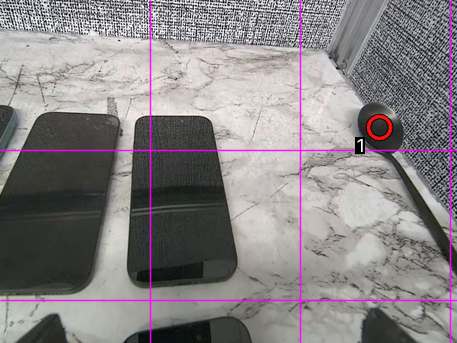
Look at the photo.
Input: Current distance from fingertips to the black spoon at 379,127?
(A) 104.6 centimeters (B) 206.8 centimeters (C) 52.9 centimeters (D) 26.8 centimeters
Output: D
